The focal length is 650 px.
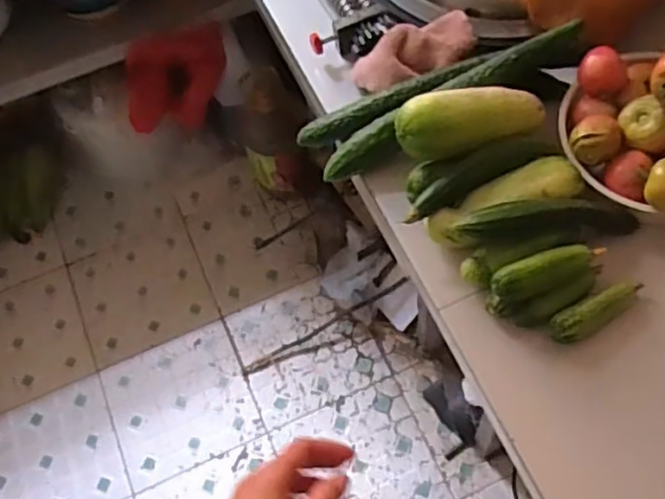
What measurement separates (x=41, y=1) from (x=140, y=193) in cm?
51.1

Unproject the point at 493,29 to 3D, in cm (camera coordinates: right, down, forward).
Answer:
(25.1, -34.1, 101.8)

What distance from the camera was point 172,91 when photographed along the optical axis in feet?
5.066

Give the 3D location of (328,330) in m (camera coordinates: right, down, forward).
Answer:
(-0.008, 0.189, 1.513)

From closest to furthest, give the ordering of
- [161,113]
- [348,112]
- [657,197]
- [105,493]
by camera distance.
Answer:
[657,197]
[348,112]
[105,493]
[161,113]

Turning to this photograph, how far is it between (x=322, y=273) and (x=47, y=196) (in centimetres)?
79.5

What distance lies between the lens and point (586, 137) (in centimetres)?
69.8

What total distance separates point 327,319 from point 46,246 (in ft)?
2.483

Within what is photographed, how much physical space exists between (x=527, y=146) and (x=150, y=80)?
3.507 feet

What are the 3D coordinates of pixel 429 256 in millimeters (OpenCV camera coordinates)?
(110, 8, 734)

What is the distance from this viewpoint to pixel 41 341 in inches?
62.77

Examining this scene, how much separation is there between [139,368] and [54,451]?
9.52 inches

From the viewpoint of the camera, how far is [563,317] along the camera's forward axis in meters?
0.639

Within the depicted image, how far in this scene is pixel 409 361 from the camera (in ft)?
4.790

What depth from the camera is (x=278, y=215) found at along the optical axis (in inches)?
64.79

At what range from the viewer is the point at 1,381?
154.4 cm

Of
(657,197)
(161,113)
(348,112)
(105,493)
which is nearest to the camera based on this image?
(657,197)

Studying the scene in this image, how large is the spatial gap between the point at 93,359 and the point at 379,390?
66.8cm

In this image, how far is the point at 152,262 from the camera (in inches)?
65.13

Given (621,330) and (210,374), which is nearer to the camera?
(621,330)

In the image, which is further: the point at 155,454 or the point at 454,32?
the point at 155,454

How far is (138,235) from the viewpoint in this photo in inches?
66.74

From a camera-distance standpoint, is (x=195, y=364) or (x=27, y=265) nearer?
(x=195, y=364)
